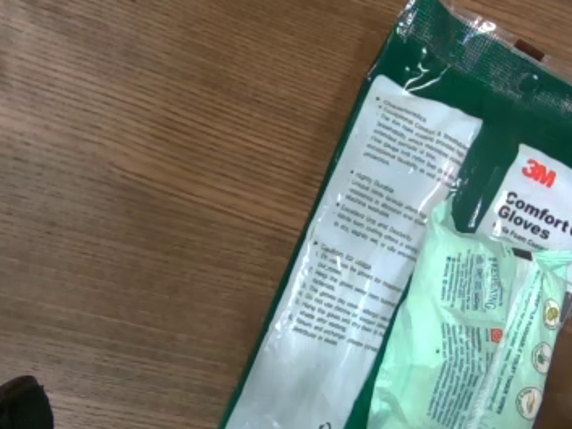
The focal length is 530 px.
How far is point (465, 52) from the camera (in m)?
0.233
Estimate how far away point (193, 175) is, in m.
0.225
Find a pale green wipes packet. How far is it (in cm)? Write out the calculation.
Location: (465, 361)
Opposite edges: (386, 350), (542, 396)
Size in pixels = √((542 - 386)² + (396 - 350)²) = 163 px
Real size ≈ 6.4 cm
Depth = focal length × real size / size in pixels = 530 × 6.4 / 163 = 20.8 cm
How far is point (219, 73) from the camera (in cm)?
22.7
